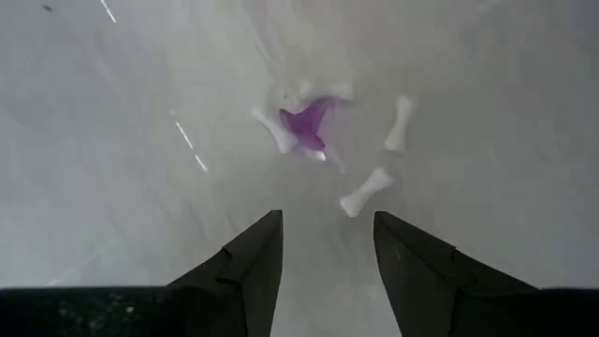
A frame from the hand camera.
Looking through the gripper camera, what's the vertical distance between the gripper's aim line and the purple trinket? Use centimetres. Answer: up: 2.9 cm
how far in front of the tool tip is the purple trinket, along the approach
Use centimetres. Answer: 3.8 cm
How far left or right should I steer the arm to line up with the purple trinket? Use centimetres. Answer: left: 0.8 cm
